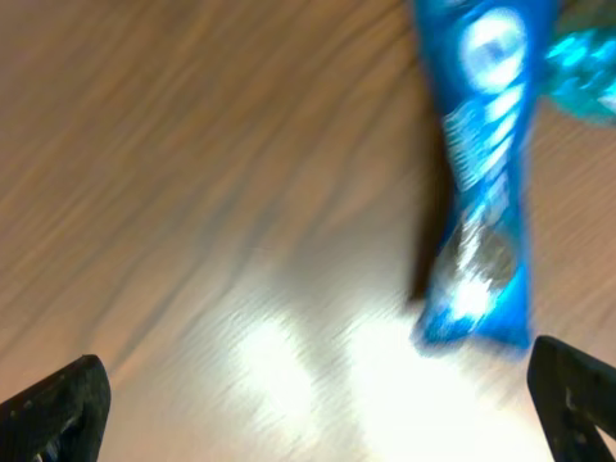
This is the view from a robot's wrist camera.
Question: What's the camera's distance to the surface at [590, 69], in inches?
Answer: 6.7 in

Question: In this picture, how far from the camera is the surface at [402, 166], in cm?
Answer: 21.0 cm

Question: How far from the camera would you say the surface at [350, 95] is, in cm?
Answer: 19.9 cm

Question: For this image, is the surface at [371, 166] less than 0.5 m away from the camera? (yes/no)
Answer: yes

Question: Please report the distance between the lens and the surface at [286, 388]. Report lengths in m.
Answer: 0.247 m

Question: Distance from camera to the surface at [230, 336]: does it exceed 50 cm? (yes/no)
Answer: no

